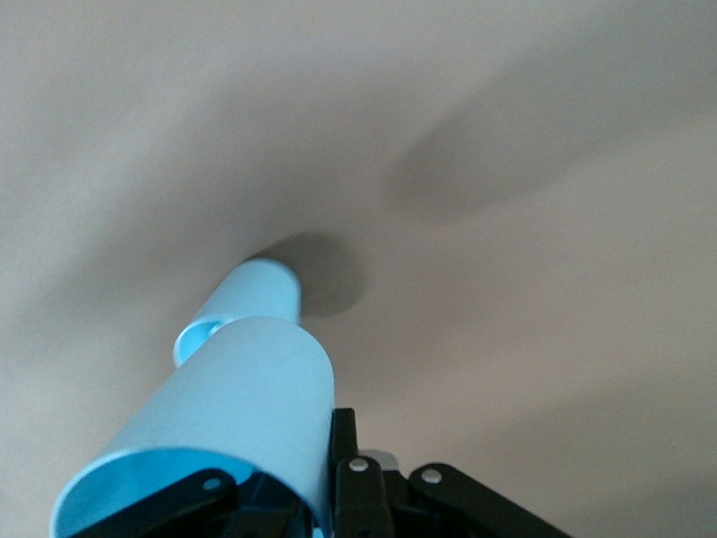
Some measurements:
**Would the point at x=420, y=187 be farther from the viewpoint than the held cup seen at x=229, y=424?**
yes

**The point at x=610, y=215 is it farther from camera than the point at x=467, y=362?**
no

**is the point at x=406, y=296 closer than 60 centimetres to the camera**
yes

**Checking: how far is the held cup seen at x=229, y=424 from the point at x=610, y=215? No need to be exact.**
28 centimetres

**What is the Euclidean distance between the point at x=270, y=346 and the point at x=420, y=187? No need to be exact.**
17 centimetres

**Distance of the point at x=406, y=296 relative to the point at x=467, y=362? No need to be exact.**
9 centimetres

